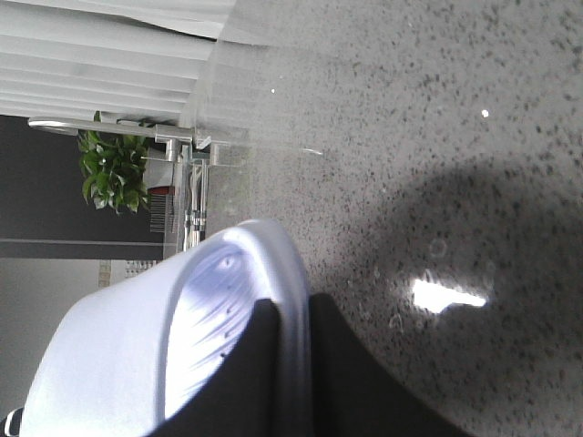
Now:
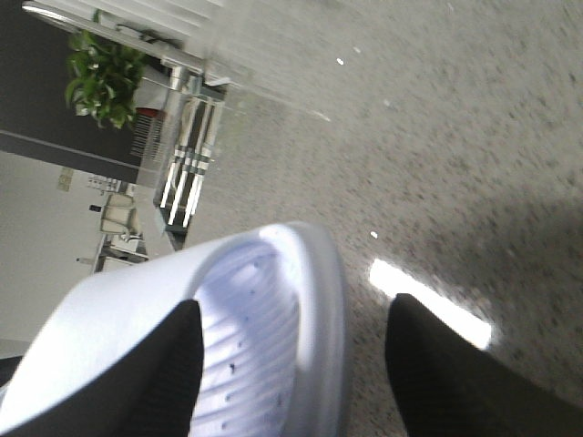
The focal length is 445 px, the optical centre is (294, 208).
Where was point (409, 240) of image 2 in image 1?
[331, 212]
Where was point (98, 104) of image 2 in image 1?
[112, 193]
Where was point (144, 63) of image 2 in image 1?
[146, 147]
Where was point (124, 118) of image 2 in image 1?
[138, 201]
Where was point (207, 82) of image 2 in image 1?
[197, 147]
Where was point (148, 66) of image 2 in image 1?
[149, 149]
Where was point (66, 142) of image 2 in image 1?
[93, 236]
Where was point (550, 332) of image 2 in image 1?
[411, 239]
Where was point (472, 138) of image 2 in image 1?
[351, 114]
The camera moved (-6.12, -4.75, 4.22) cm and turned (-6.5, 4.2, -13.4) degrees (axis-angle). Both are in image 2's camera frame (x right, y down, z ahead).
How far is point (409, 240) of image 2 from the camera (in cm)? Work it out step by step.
Same point in image 1: (331, 212)
Lens distortion: small
Without the rotation = (331, 212) rotated by (6.5, -4.2, 13.4) degrees = (303, 167)
Shift in x = 303 - 409 = -106 px
Pixels from centre = 303 - 294 = 9 px
Depth = (focal length · move right - pixels from centre · move ahead) / shift = (445 · (-6.12) - 9 · 4.22) / (-106) = (-2723.4 - 37.98) / (-106) = -2761.38 / (-106) = 26.1 cm
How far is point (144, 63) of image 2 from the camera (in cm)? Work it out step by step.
Same point in image 1: (146, 147)
Lens distortion: small
Without the rotation = (146, 147) rotated by (6.5, -4.2, 13.4) degrees = (130, 54)
Shift in x = 130 - 144 = -14 px
Pixels from centre = 130 - 294 = -164 px
Depth = (focal length · move right - pixels from centre · move ahead) / shift = (445 · (-6.12) - (-164) · 4.22) / (-14) = (-2723.4 - (-692.08)) / (-14) = -2031.32 / (-14) = 145.1 cm
